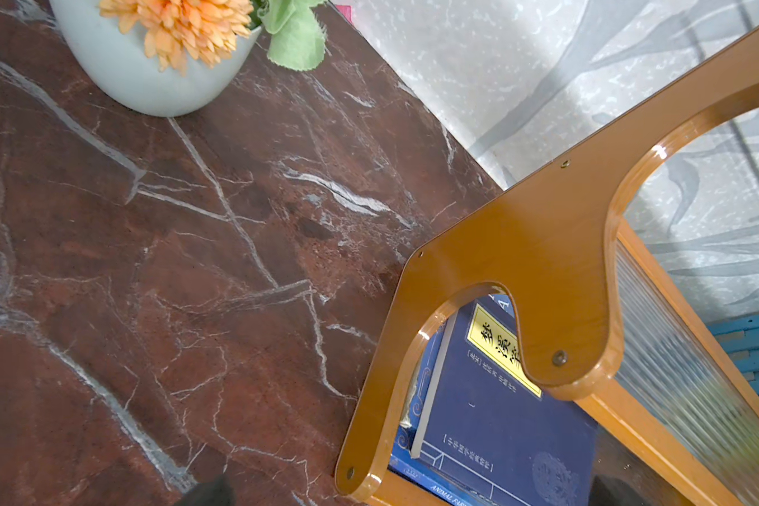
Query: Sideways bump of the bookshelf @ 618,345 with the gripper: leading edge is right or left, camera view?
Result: right
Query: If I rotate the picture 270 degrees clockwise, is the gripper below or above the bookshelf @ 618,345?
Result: below
